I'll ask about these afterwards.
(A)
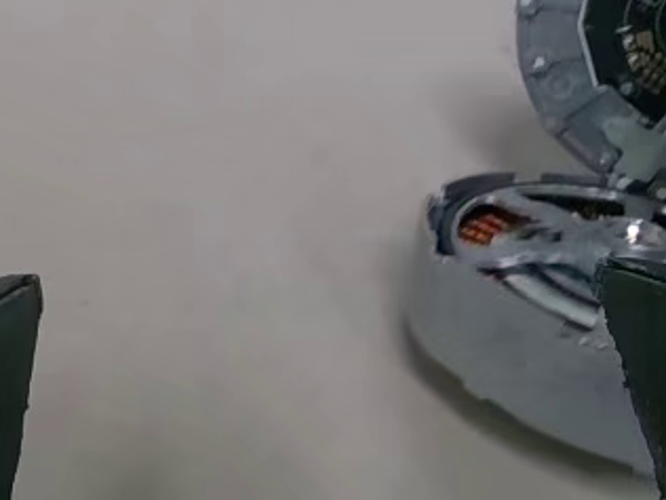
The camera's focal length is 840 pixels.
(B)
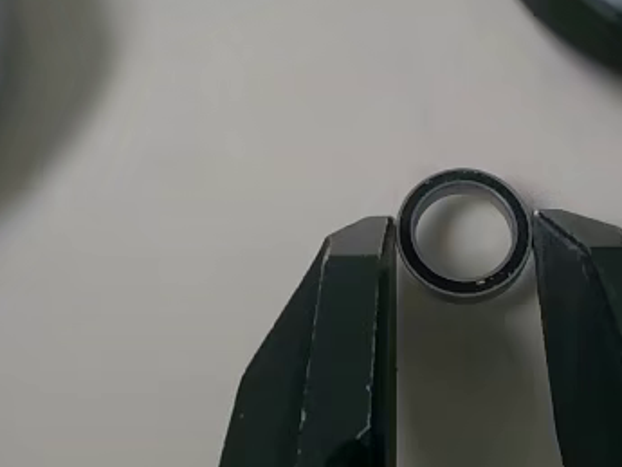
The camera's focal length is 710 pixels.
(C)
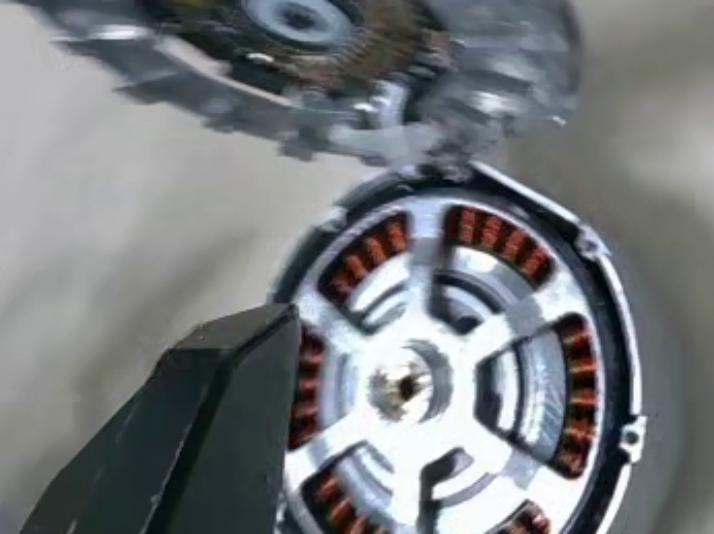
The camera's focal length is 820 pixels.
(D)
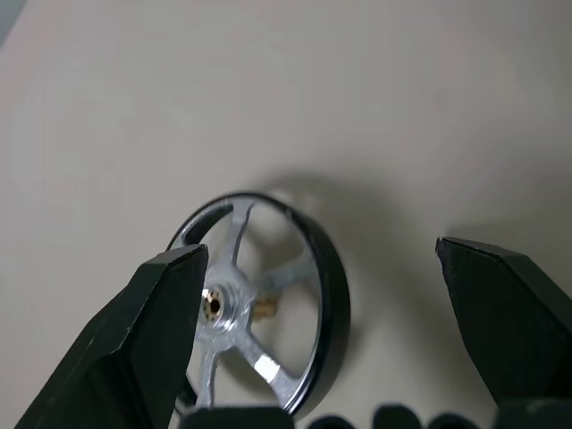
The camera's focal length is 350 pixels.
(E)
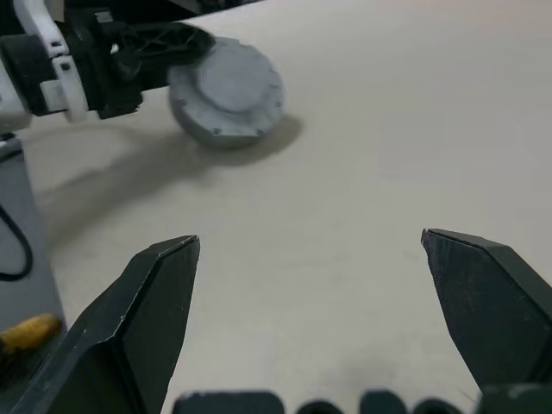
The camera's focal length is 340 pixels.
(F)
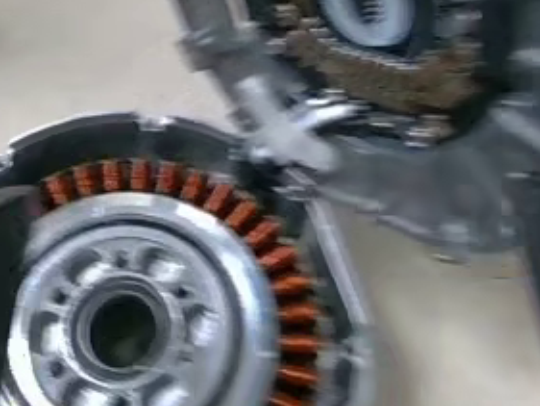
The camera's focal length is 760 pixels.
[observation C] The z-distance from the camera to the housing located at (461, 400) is 16.1 cm.
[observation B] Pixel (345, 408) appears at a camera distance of 6.5 cm.
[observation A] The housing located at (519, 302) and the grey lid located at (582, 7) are 7.9 cm apart.
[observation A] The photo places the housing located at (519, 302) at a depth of 16.6 cm.
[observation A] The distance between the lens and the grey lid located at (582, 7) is 20.1 cm.
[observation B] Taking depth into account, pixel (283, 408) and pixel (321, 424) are 0.4 cm apart.
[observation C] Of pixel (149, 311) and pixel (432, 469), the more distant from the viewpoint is pixel (149, 311).
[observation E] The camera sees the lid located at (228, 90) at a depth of 24.9 cm.
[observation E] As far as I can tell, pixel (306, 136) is 29.0 cm from the camera.
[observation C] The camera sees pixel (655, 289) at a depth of 16.0 cm.
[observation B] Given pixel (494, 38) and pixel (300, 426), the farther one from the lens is pixel (494, 38).
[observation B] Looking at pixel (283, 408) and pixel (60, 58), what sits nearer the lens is pixel (283, 408).
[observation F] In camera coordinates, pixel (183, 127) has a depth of 16.4 cm.
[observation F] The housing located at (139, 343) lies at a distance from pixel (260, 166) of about 4.4 cm.
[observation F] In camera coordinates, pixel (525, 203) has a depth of 11.1 cm.
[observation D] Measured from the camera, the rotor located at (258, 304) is 12.9 cm away.
